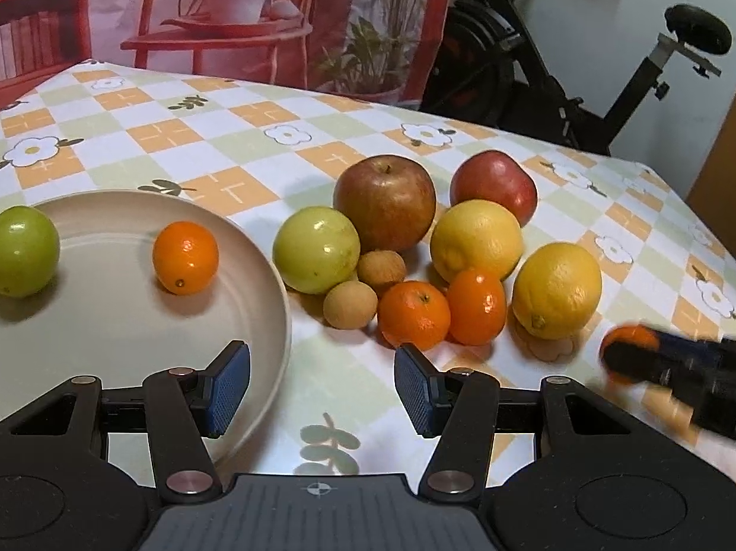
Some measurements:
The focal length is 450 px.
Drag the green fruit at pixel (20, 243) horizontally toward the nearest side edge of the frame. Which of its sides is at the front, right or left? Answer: left
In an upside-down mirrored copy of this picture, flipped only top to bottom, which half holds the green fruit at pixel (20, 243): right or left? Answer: left
